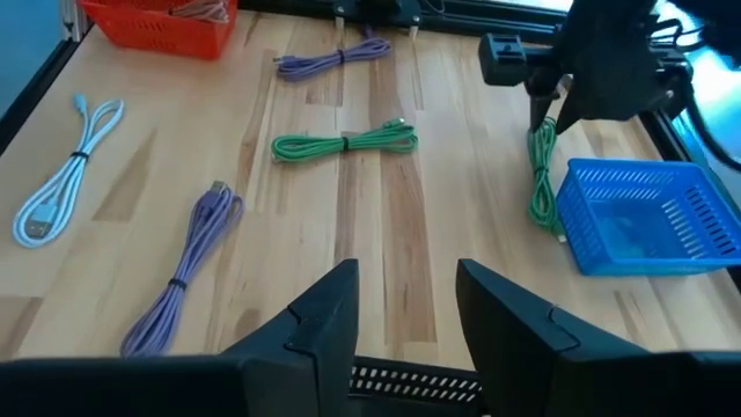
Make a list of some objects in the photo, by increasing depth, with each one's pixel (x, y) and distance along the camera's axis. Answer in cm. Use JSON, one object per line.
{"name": "light blue cable", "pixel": [48, 212], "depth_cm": 32.0}
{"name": "purple cable", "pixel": [218, 210], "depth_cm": 33.5}
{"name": "blue plastic basket", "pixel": [620, 218], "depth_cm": 40.6}
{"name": "red plastic basket", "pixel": [146, 24], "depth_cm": 42.4}
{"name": "purple cable", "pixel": [290, 67], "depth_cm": 46.3}

